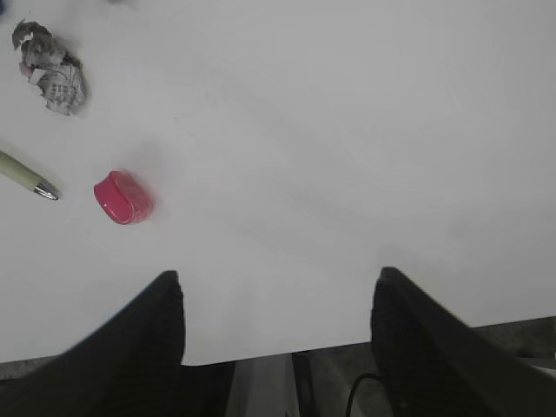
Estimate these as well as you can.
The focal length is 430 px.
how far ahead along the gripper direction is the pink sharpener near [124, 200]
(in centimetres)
Estimated 16.7 centimetres.
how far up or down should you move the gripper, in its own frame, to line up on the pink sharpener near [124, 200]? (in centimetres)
The gripper should go 5.2 centimetres down.
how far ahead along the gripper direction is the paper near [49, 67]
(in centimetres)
Estimated 21.9 centimetres.
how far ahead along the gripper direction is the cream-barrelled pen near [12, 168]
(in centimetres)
Estimated 20.3 centimetres.
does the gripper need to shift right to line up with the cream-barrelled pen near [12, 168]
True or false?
False
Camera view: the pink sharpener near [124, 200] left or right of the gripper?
Pretty sure it's left.
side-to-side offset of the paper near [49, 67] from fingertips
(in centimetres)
Approximately 15.6 centimetres to the left.
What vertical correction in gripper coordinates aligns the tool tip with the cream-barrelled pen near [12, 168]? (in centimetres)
Move the gripper 4.3 centimetres down.
